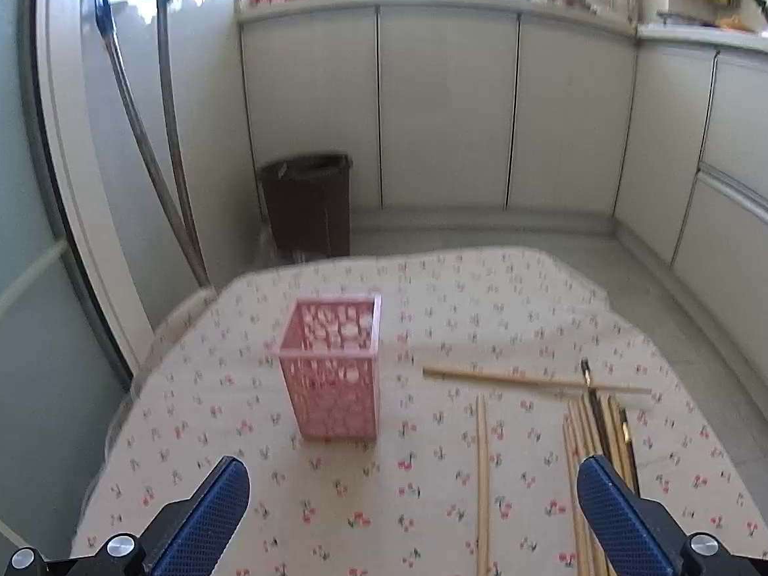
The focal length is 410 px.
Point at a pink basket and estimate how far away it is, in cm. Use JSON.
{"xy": [347, 392], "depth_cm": 30.5}
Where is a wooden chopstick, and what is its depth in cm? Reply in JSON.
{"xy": [482, 422], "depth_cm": 35.5}
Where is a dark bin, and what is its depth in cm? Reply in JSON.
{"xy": [307, 190], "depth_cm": 91.0}
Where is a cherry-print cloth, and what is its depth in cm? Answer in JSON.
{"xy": [343, 573], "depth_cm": 25.0}
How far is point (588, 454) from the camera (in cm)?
32.4
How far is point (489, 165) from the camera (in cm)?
116.1
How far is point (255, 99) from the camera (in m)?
0.973
